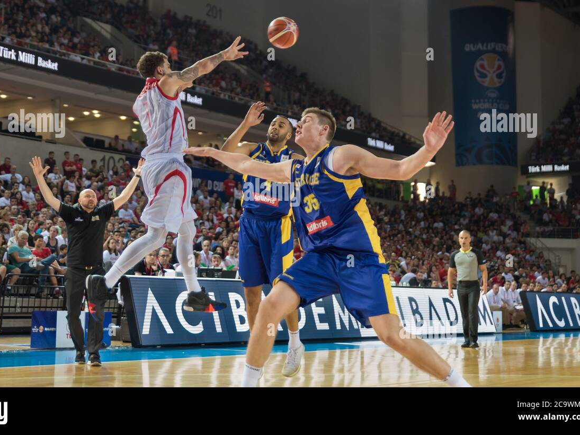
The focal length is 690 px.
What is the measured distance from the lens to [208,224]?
2002cm

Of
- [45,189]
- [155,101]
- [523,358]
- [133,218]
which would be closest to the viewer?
[155,101]

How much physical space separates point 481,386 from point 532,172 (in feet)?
114

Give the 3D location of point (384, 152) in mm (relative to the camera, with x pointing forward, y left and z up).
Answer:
(33695, -4565, 3157)

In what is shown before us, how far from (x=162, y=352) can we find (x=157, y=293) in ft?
3.73

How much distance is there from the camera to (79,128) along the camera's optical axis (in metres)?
30.9

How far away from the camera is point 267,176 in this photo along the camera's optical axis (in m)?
5.33

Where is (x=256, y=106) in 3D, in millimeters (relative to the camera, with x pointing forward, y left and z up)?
(6837, 335, 1099)

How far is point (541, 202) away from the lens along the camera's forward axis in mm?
37526

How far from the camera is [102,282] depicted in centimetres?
696

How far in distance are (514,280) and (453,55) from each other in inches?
762

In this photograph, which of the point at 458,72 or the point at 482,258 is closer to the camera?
the point at 482,258

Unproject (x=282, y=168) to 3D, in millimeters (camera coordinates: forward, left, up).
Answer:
(5328, 62, 375)

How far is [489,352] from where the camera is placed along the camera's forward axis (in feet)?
36.2

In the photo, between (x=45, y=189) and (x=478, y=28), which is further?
(x=478, y=28)

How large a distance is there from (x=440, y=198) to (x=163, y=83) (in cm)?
3059

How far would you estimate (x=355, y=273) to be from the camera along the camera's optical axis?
4.90 meters

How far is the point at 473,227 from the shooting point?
3406 cm

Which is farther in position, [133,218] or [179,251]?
[133,218]

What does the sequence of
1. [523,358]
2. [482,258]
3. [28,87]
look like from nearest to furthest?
[523,358]
[482,258]
[28,87]

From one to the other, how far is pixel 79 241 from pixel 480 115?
1249 inches

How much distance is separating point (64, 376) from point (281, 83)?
92.8ft

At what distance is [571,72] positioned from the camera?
42.9 meters
